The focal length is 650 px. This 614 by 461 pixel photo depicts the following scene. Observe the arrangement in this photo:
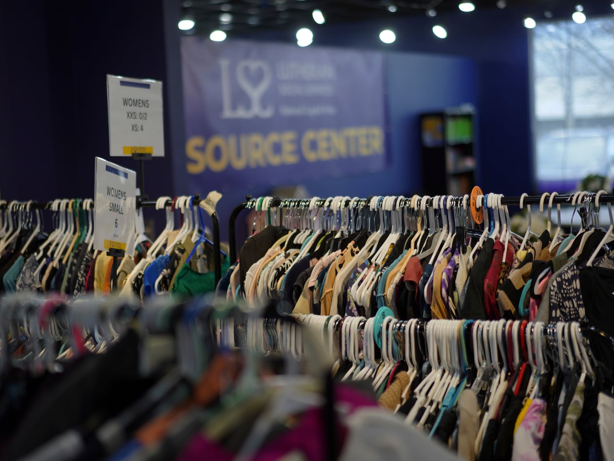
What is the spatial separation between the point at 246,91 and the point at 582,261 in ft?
16.2

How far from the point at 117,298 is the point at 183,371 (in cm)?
20

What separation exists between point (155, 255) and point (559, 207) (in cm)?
156

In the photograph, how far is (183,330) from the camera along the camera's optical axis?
0.98 m

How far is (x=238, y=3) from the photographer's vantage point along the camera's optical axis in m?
9.82

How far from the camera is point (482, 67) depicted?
36.7 ft

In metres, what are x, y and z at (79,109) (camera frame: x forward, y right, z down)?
(4.76, -1.65, -0.88)

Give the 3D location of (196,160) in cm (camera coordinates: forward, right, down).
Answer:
(590, -99, -63)

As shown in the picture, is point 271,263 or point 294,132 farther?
point 294,132

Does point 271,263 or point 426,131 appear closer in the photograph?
point 271,263

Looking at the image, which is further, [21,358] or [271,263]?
[271,263]

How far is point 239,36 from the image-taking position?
13143 mm

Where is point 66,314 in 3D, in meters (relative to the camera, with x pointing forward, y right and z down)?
(1.15, -0.42, 0.15)

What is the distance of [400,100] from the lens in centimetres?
917

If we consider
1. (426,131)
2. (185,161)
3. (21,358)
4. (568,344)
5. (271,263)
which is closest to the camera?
(568,344)

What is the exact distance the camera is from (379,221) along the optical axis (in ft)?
8.16

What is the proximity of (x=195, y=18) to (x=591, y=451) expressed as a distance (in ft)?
35.5

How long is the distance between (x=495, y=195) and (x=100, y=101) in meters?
3.36

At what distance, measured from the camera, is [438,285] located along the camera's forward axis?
2032 mm

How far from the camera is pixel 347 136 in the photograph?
8059mm

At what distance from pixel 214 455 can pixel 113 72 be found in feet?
13.9

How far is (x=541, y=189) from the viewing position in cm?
1083

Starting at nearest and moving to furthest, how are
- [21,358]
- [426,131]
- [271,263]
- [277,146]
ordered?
[21,358] → [271,263] → [277,146] → [426,131]
